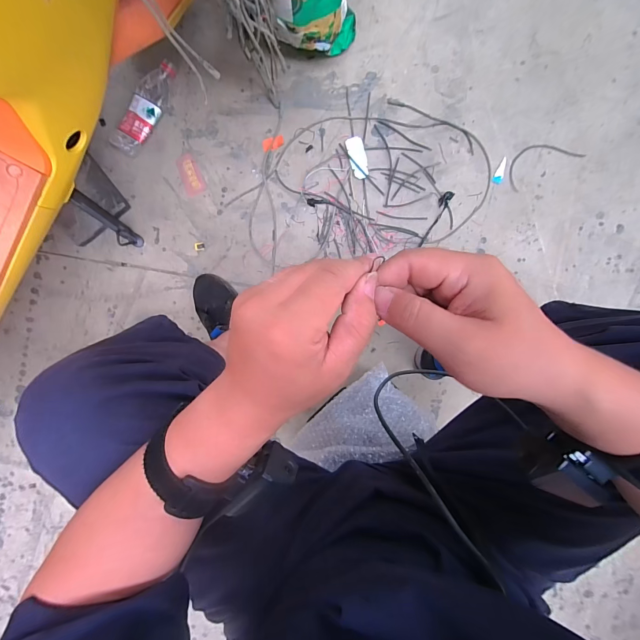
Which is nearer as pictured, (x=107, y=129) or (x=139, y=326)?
(x=139, y=326)

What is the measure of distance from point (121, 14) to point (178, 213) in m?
0.347

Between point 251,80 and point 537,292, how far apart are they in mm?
826

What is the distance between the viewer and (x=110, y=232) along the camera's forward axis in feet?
2.471

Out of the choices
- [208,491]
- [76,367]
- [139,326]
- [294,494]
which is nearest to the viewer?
[208,491]

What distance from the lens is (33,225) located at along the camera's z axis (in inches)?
22.25

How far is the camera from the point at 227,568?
0.326 meters

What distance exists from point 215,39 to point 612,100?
2.927ft

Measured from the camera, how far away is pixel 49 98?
432mm

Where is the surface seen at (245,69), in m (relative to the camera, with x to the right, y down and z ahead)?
(-0.168, -0.567, 0.720)

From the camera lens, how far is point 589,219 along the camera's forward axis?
2.355ft

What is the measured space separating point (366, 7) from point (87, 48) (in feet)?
1.950

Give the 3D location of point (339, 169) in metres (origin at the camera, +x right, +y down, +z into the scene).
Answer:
(0.044, -0.348, 0.733)

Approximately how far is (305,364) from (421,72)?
2.710ft

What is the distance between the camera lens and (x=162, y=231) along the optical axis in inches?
30.07

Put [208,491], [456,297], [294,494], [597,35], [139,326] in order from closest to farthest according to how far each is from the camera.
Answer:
[456,297], [208,491], [294,494], [139,326], [597,35]

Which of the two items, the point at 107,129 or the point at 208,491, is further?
the point at 107,129

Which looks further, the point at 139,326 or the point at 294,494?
the point at 139,326

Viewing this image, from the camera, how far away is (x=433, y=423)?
0.518 metres

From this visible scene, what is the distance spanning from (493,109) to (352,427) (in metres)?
0.749

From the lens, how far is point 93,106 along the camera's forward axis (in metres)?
0.522

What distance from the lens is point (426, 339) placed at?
17.1 cm

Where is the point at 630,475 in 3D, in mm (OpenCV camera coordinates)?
(192, 96, 196)
